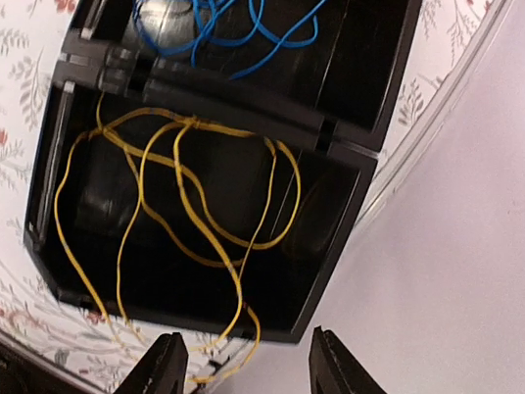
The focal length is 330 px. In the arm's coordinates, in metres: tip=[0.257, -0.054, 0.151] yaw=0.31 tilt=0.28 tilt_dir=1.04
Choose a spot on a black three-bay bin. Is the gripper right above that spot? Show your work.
Black three-bay bin: at (323, 97)
Where the gripper would land: (199, 203)
Offset right in the picture ≈ 0.089 m
Offset up in the picture ≈ 0.070 m
Picture right, in the arm's axes = (cos(yaw), sin(yaw)) = (cos(0.31), sin(0.31)) = (0.952, 0.305)
Picture up, in the arm's axes = (-sin(yaw), cos(yaw)) = (-0.305, 0.952)
Move = offset right * picture right + offset up * picture up = 0.089 * (0.952, 0.305) + 0.070 * (-0.305, 0.952) = (0.063, 0.094) m
Goal = tip + move = (0.257, -0.054) + (0.063, 0.094) = (0.320, 0.040) m
Length of the move = sqrt(0.063^2 + 0.094^2) = 0.113 m
Lined up (within 0.02 m)? 0.113 >= 0.02, so no
